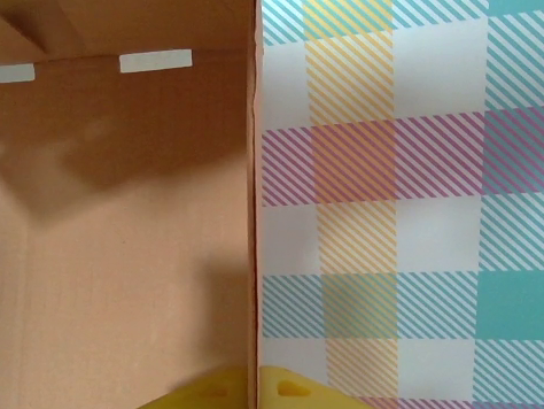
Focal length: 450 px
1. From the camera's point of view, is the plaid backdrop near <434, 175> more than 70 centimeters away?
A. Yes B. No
B.
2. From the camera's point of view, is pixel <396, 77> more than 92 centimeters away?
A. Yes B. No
B.
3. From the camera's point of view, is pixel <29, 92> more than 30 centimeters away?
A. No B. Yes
A.
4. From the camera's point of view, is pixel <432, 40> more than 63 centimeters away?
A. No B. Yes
A.
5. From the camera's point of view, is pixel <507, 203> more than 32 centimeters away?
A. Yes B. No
A.
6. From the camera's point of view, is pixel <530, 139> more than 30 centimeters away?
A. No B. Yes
B.
